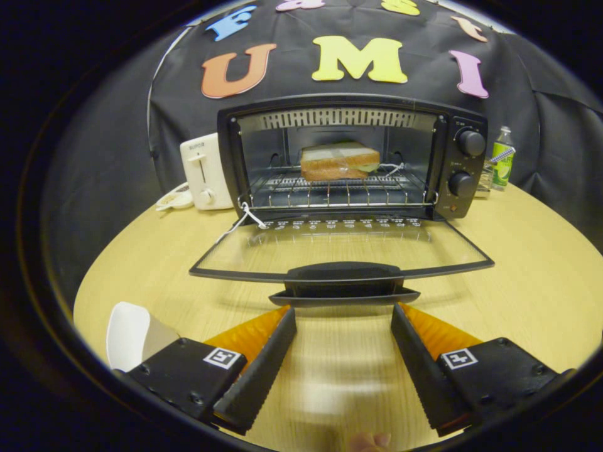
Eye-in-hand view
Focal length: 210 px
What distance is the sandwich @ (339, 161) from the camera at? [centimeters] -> 24cm.
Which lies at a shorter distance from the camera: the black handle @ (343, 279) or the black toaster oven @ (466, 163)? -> The black handle.
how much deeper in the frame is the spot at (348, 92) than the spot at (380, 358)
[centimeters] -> 44cm.
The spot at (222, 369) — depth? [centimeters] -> 6cm.
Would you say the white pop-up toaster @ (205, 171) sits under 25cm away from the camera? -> No.
